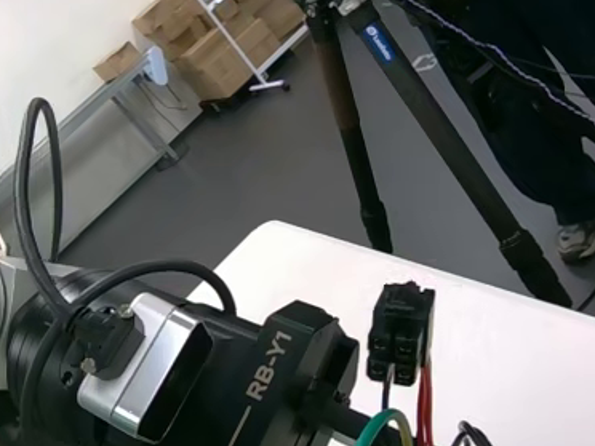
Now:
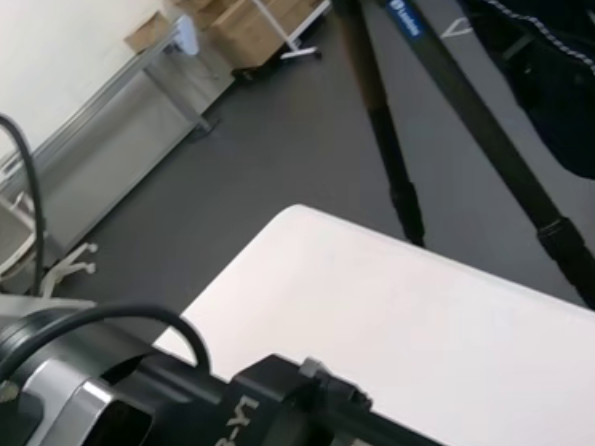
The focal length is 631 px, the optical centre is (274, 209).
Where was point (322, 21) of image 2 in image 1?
[290, 55]
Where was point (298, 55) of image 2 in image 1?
[266, 87]
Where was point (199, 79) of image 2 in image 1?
[167, 109]
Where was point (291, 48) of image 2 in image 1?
[260, 81]
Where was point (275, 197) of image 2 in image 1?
[244, 224]
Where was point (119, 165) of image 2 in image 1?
[85, 192]
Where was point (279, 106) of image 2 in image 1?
[247, 136]
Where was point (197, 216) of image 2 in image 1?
[164, 243]
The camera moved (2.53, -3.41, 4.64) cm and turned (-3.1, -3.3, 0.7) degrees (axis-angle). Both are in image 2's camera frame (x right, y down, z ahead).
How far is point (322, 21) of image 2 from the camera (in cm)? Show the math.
Same point in image 1: (290, 55)
Lens distortion: small
Without the rotation = (290, 55) rotated by (3.1, 3.3, -0.7) degrees = (325, 17)
Shift in y = 17 - 21 = -4 px, too small to triangulate
Depth ≈ 529.3 cm
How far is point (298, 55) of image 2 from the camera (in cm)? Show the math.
Same point in image 1: (266, 87)
Lens distortion: small
Without the rotation = (266, 87) rotated by (3.1, 3.3, -0.7) degrees = (301, 51)
Shift in y = 51 - 55 = -4 px, too small to triangulate
Depth ≈ 496.6 cm
